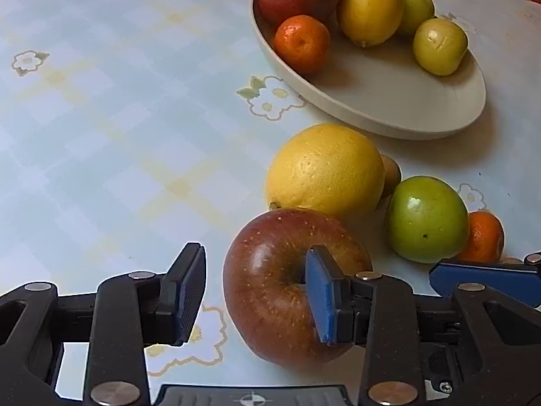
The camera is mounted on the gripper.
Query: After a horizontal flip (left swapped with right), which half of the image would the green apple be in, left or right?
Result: left
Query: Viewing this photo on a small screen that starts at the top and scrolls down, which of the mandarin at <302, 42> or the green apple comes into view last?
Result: the green apple
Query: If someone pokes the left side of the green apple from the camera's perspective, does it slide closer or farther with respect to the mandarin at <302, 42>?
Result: farther
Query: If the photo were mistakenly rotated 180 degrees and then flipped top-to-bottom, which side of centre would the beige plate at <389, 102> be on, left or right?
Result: left
